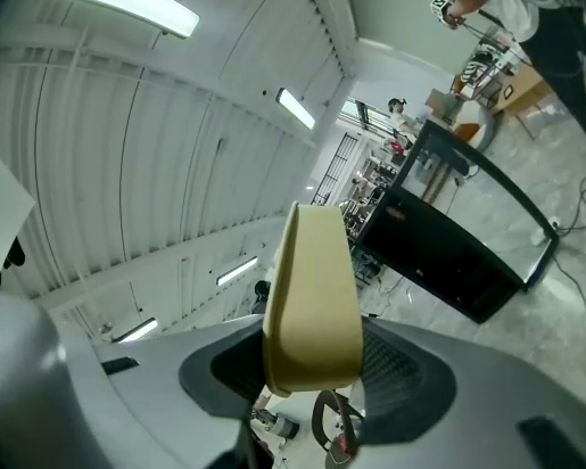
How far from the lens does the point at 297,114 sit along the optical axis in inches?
83.19

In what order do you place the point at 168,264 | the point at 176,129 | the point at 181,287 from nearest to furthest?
1. the point at 176,129
2. the point at 168,264
3. the point at 181,287

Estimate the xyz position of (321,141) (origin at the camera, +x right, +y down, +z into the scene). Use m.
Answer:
(0.606, -2.113, 3.578)

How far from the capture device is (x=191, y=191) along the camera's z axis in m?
1.89

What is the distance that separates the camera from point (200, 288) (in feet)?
10.12

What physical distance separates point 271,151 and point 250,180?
59.6 centimetres

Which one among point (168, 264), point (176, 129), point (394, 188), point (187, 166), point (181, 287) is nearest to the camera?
point (394, 188)

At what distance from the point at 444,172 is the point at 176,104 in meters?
2.02

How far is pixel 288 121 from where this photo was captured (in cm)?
254.9

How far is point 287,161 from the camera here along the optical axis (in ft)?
10.88

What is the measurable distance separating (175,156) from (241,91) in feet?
3.31

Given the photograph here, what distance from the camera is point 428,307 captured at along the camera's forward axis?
130.8cm

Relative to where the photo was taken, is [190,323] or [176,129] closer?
[176,129]

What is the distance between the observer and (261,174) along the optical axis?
289.5cm

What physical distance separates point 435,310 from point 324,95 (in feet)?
13.09

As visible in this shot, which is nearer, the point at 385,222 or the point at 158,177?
the point at 385,222

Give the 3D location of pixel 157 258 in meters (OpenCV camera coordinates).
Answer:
(-1.672, 0.293, 1.855)

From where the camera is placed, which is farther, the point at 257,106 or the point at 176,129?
the point at 257,106

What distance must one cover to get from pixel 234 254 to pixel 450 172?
11.975ft

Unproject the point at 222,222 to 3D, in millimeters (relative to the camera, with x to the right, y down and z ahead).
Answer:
(-1147, -193, 2723)

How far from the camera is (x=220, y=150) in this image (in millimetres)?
1911

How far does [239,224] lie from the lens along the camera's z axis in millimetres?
3164

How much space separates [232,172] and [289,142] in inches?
52.82
